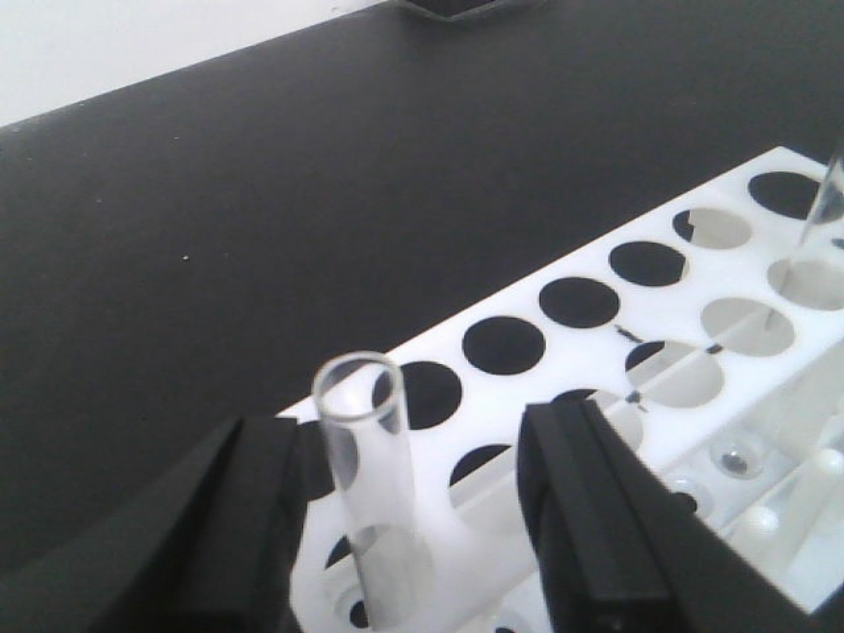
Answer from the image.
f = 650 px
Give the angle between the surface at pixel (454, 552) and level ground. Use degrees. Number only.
4
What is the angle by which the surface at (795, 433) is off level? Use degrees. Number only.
73
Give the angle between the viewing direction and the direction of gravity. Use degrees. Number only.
45
